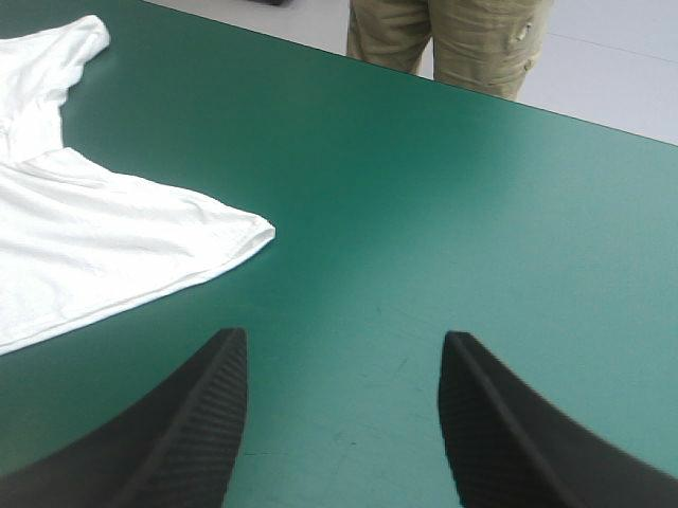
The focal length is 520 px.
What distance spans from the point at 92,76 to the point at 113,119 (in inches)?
3.83

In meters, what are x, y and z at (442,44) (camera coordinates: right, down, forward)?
(0.177, -0.313, 0.892)

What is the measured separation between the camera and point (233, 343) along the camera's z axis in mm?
108

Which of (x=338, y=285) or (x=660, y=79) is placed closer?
(x=338, y=285)

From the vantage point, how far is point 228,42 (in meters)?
0.750

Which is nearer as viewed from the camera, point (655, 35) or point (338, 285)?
point (338, 285)

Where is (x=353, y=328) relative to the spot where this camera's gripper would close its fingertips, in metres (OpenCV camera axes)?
(0.013, 0.058, 0.352)

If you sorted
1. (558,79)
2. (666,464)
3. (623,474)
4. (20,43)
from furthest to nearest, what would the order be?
(558,79) > (20,43) > (666,464) > (623,474)

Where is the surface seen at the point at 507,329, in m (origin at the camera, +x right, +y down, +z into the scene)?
(0.154, 0.091, 0.476)

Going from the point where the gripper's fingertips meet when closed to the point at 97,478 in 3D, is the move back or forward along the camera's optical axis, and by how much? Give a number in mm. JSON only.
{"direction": "back", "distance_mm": 59}

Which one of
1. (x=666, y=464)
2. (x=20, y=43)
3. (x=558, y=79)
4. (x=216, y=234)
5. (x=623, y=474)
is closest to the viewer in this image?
(x=623, y=474)

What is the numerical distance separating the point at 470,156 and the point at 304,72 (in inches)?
10.09

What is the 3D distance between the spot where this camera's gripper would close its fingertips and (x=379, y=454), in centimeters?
32.0

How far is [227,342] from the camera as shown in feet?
0.356

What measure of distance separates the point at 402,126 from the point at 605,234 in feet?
0.847

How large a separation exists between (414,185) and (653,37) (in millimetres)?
2043

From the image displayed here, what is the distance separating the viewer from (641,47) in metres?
2.058

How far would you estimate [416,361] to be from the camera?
45.6 cm

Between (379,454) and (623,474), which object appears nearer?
(623,474)

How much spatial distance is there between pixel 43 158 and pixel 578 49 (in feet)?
6.670

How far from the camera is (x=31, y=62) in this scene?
0.668 meters

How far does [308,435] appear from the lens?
1.361 ft

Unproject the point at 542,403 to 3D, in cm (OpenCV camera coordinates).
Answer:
(3.4, 2.9, 8.9)

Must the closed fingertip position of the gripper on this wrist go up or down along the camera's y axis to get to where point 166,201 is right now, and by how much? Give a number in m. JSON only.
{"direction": "up", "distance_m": 0.061}

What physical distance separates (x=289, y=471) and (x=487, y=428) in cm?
34.9

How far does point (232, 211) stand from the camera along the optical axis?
54.5 centimetres

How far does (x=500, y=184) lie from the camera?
1.932ft
